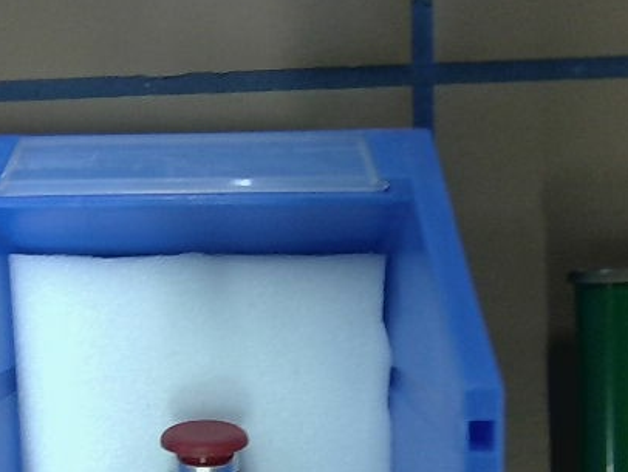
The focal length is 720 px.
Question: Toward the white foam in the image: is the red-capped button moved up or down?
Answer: up

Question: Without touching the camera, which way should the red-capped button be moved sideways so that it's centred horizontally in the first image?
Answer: right

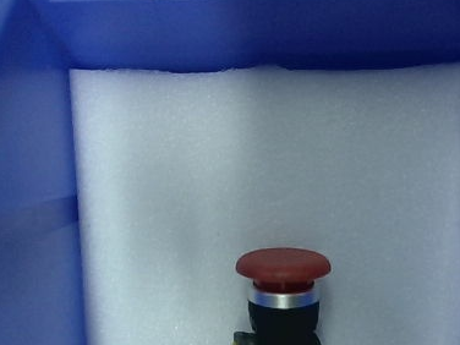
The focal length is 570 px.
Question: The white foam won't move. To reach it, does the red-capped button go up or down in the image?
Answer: up

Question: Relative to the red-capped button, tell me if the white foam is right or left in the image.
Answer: left

